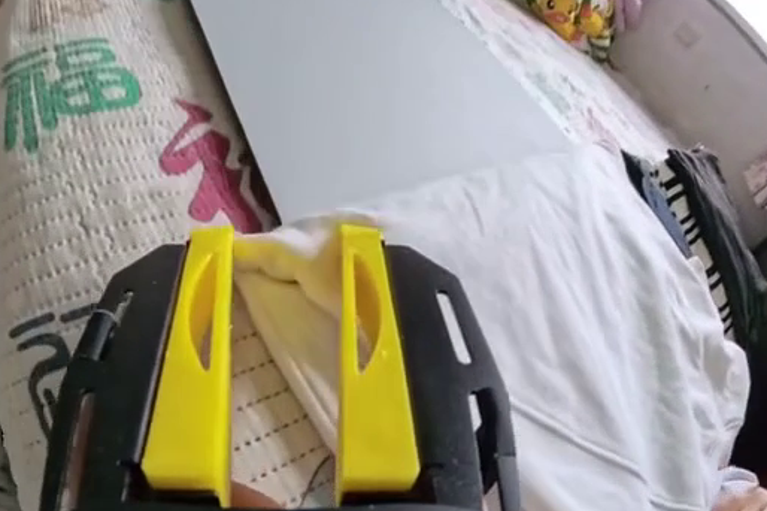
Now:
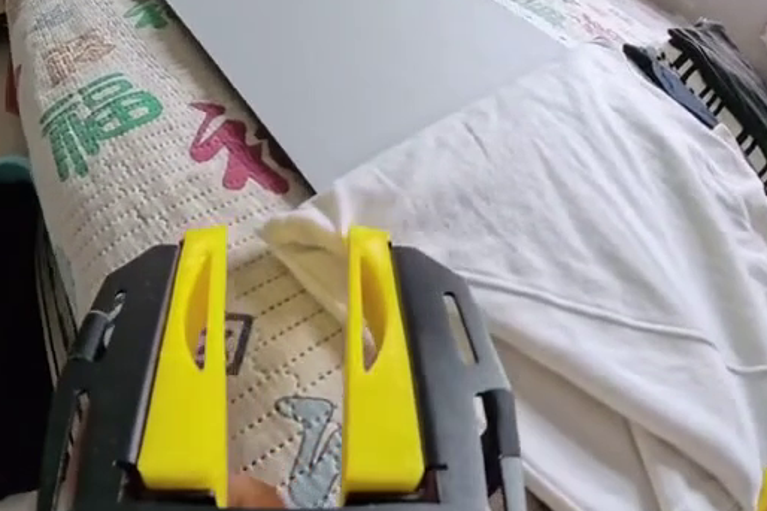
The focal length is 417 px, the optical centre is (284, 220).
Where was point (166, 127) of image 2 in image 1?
[140, 120]
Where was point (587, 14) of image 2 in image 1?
[591, 109]
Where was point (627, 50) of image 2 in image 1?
[624, 157]
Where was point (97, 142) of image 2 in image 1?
[57, 115]
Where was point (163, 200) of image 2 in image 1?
[114, 213]
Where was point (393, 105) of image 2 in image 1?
[393, 163]
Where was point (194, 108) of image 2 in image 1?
[178, 105]
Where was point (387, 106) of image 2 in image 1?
[387, 163]
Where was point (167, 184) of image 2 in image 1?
[124, 193]
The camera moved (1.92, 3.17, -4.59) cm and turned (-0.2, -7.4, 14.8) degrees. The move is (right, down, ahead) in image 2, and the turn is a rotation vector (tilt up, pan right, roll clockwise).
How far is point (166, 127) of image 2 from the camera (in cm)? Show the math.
Match in image 1: (140, 120)
Lens distortion: too large to triangulate
Depth ≈ 36.5 cm
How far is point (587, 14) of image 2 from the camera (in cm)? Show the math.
Match in image 1: (591, 109)
Lens distortion: too large to triangulate
Depth ≈ 81.1 cm
